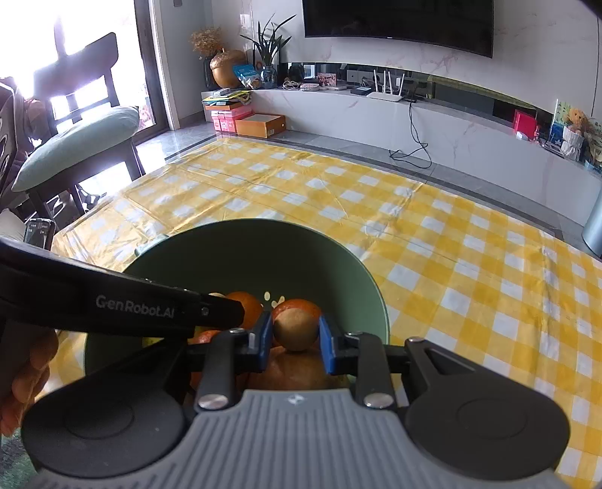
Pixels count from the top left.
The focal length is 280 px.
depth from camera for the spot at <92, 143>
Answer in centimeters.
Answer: 62.0
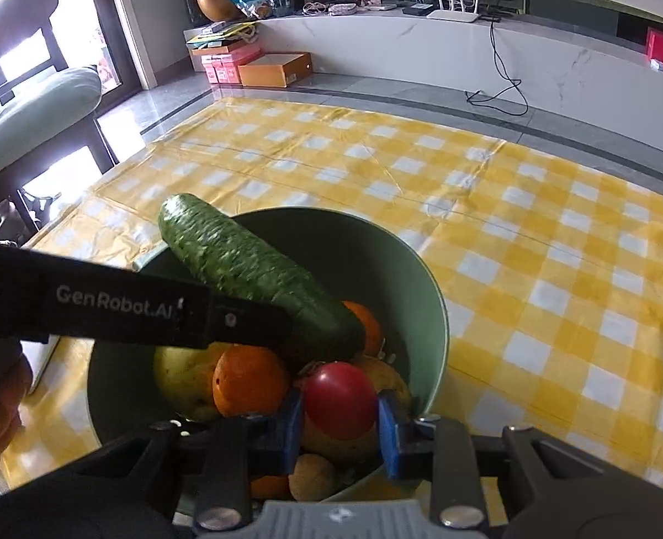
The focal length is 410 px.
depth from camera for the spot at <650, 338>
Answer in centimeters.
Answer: 24.1
